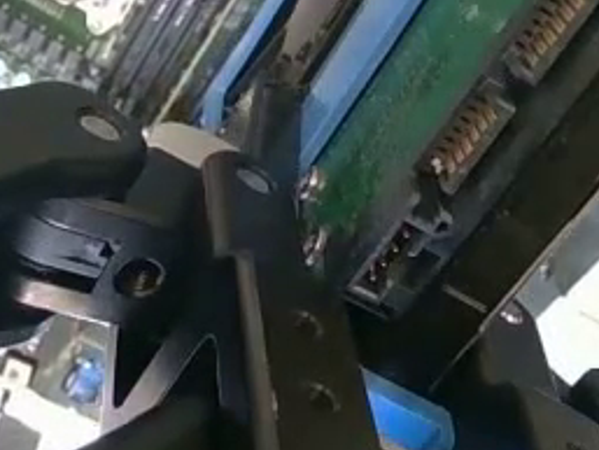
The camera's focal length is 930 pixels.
distance camera pixel (166, 169)
Tell me briefly.
The depth is 4.7 inches.

whats closer to the camera pixel (185, 276) or pixel (220, 43)
Tell me briefly.
The closer one is pixel (185, 276).

Does pixel (516, 236) appear deeper in the image than pixel (325, 52)? Reply YES or NO.
NO

How much extra distance from the camera does pixel (164, 89) have compared with pixel (336, 152)? Tell me briefly.
Pixel (164, 89) is farther by 14.1 inches.

Now find how far pixel (336, 152) is from pixel (166, 169). Tell me briefly.
That's roughly 1.0 inches.

